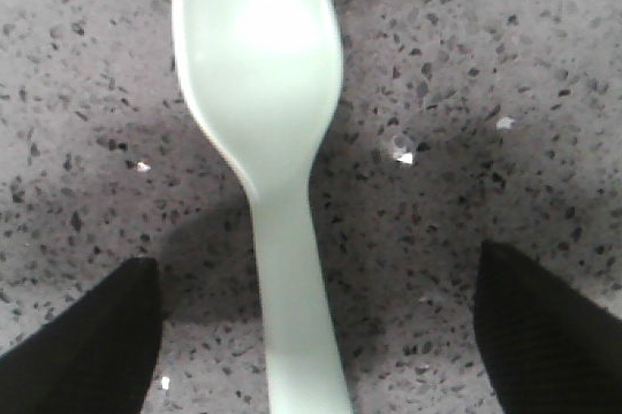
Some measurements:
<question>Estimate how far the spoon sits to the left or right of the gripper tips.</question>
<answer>left by 0.5 inches</answer>
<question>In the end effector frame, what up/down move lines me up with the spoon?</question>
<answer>up by 2.0 inches</answer>
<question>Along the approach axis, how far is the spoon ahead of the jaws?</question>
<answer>0.7 inches</answer>
